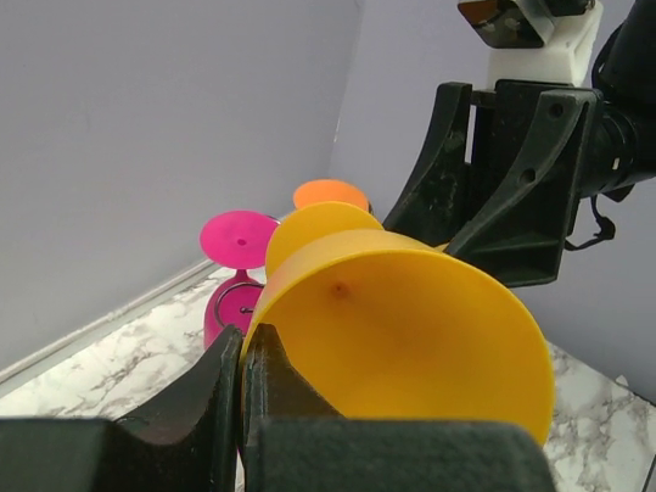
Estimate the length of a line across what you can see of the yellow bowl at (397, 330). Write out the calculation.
Real size ≈ 7.7 cm
Edges: (255, 309), (546, 348)
Size in pixels = √((546 - 255)² + (348 - 309)²) = 294 px
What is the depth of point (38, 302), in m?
0.679
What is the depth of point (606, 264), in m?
0.748
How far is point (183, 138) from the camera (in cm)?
71.1
